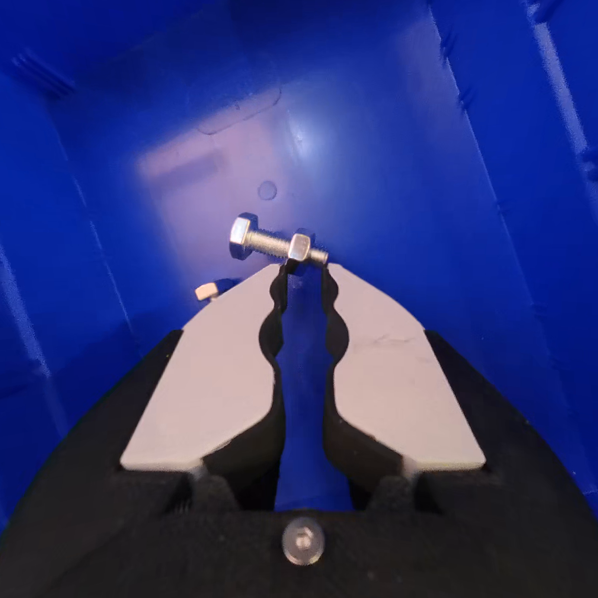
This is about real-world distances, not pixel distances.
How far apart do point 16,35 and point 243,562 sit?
207 mm

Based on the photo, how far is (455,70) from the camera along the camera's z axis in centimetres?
14.3

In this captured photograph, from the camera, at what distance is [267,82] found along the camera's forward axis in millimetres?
159

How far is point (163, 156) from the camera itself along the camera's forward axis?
171 millimetres

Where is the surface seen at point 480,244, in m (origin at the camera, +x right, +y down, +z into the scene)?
(0.078, -0.024, 0.148)

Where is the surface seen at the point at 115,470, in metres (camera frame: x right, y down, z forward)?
(-0.032, 0.030, 0.062)

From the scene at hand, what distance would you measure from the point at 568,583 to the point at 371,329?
58 mm

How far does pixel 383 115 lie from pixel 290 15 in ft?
0.202

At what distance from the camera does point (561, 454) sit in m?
0.149

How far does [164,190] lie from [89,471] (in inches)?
5.54

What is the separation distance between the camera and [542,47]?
3.80 inches

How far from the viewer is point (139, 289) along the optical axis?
178 millimetres

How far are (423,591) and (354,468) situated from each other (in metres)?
0.028

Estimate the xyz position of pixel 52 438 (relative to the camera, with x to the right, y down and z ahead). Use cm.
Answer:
(-9.0, 5.1, 12.9)

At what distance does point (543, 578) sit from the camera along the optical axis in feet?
0.157

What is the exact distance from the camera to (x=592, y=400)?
0.129 m

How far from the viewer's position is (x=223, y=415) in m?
0.071
